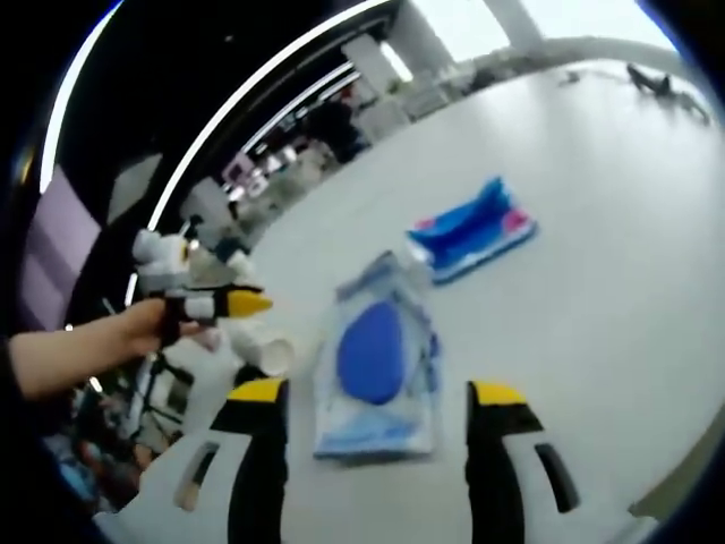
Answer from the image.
Prompt: i need the depth for the packet at (377, 358)
Use inches. Just the number.
Response: 8.3

Prompt: need distance the cup at (263, 354) to the pouch at (467, 231)
Use inches. Just the number.
Response: 11.6

Prompt: Please tell me the depth of the pouch at (467, 231) as seen from the camera. Use inches. Just the number.
Response: 9.8

Prompt: By what amount is the surface at (521, 121) deeper than the cup at (263, 354), in inches? Just the number.
Response: 3.7

Prompt: Depth to the surface at (416, 355), please. Use inches. Just the number.
Response: 7.8

